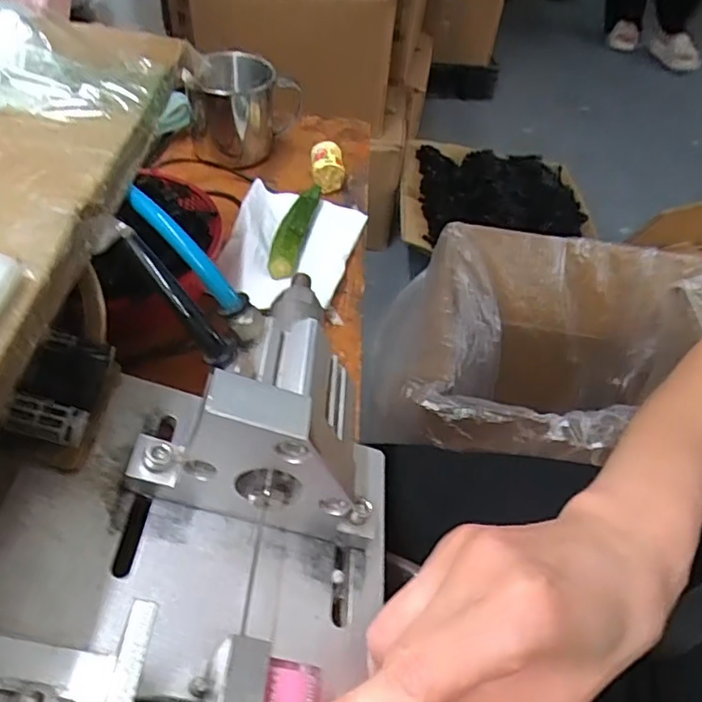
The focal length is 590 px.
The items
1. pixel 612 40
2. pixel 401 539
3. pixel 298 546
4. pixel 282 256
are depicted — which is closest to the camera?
pixel 298 546

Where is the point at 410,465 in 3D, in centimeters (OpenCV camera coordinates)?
(5.0, 9.7, 49.9)

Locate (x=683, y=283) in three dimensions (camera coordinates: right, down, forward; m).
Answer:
(0.518, -0.105, 0.943)

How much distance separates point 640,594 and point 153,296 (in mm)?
281

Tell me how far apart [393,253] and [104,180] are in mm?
1312

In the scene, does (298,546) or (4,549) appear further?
(298,546)

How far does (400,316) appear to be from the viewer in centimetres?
100.4

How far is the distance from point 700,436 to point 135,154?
29.0cm

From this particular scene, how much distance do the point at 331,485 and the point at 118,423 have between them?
10.2 centimetres

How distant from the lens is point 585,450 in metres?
0.665

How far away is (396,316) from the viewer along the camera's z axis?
100.7 cm

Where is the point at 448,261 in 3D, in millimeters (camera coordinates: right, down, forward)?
(146, -135, 892)

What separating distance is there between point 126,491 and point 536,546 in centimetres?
15.8

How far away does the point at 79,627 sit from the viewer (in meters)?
0.199

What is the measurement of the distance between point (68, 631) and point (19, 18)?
0.258 meters

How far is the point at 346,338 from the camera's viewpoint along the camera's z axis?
37.7 centimetres

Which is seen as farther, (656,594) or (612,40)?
(612,40)

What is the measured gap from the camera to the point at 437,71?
7.076 ft

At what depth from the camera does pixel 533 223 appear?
1.467 meters

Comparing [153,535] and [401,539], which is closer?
[153,535]

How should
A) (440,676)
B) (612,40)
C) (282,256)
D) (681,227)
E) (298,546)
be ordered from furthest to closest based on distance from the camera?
(612,40) > (681,227) > (282,256) > (298,546) > (440,676)

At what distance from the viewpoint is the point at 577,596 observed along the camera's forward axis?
18.2 centimetres

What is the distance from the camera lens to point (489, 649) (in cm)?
16.9
